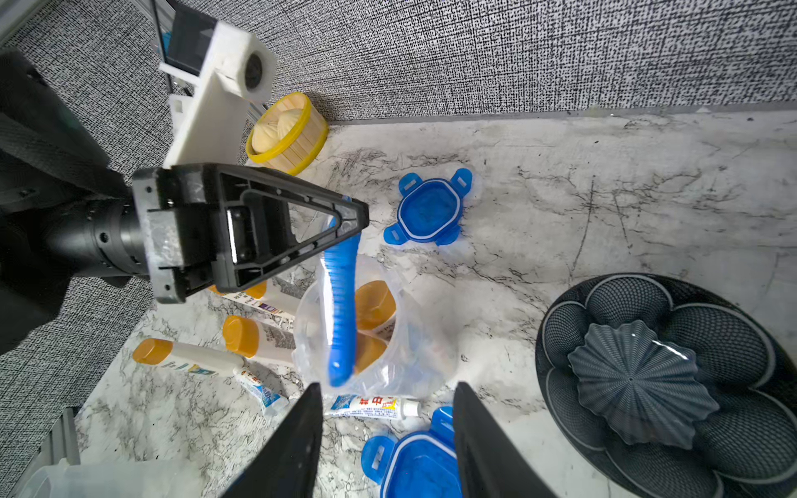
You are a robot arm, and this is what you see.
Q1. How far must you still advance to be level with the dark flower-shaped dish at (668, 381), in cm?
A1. 6.5cm.

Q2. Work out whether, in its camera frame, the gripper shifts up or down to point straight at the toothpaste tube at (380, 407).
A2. Down.

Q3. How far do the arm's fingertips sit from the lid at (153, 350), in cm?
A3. 34.0cm.

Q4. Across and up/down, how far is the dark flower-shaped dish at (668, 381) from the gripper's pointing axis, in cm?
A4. 18.4cm to the right, 7.1cm down.

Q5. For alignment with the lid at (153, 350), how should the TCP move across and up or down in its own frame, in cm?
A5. 26.0cm to the left, 14.9cm down.

